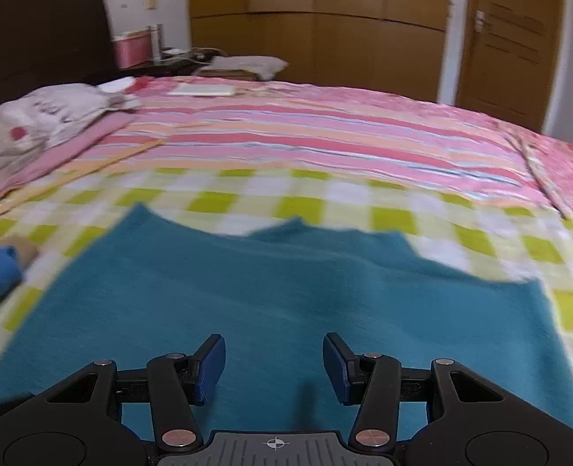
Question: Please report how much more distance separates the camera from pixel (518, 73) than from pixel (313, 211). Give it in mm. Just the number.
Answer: 1571

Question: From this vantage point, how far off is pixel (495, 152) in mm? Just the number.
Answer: 624

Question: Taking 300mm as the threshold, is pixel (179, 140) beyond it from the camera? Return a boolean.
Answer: true

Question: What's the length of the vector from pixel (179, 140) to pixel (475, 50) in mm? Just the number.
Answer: 2477

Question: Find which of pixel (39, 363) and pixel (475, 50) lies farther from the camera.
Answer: pixel (475, 50)

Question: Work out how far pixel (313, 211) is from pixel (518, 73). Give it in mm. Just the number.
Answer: 2743

